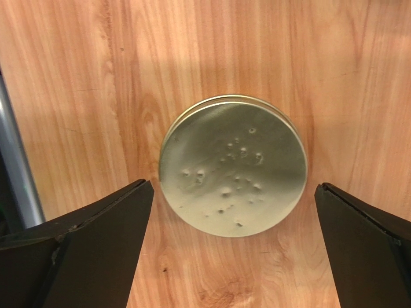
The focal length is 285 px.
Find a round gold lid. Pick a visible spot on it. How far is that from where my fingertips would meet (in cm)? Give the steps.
Where the fingertips would meet: pixel (232, 190), depth ≈ 14.9 cm
Round gold lid: pixel (233, 165), depth ≈ 15.6 cm
Forward = object depth - fingertip depth = 15.6 - 14.9 = 0.7 cm
Right of the fingertips ≈ 0.1 cm
Down from the fingertips ≈ -1.3 cm
Straight-line distance = √(forward² + right² + down²) = √(0.7² + 0.1² + (-1.3)²) = 1.5 cm
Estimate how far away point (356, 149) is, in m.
0.17
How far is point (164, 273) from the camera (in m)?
0.20
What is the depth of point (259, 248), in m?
0.19
